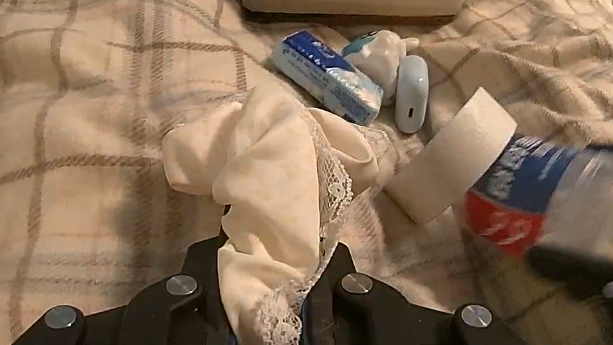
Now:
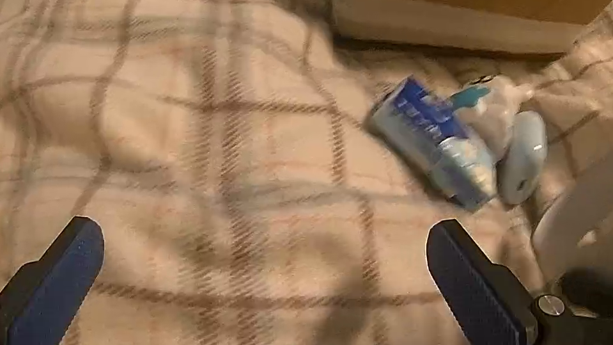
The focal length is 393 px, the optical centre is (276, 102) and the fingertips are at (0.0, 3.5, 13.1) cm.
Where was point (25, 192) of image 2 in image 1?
out of view
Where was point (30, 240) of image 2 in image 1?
[1, 145]
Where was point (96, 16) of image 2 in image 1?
out of view
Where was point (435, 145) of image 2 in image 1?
[322, 73]
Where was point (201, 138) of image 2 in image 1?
[134, 68]
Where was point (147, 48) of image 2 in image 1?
[92, 13]
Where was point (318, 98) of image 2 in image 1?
[225, 41]
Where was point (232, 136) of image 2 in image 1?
[158, 65]
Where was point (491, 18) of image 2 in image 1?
out of view
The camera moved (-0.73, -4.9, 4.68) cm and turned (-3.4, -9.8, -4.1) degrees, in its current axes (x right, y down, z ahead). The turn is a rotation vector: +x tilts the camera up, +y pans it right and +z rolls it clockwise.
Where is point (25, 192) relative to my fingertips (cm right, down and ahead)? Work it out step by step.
Same point in image 1: out of view, so can't triangulate
Depth by eye ≈ 13.8 cm
Right of the camera ≈ -10.6 cm
Down from the camera ≈ 3.8 cm
From the fingertips = (right, down, depth) − fingertips = (-10.6, 3.8, 13.8) − (0.0, 3.5, 13.1) = (-10.6, 0.3, 0.7) cm
Is that point where the fingertips would close? no
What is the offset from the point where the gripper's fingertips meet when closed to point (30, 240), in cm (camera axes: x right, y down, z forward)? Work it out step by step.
Same point in image 1: (1, 145)
Lens distortion: too large to triangulate
Depth by eye ≈ 12.2 cm
Right of the camera ≈ -9.4 cm
Down from the camera ≈ 5.3 cm
From the fingertips = (right, down, depth) − fingertips = (-9.4, 5.3, 12.2) − (0.0, 3.5, 13.1) = (-9.4, 1.8, -0.9) cm
Is that point where the fingertips would close? no
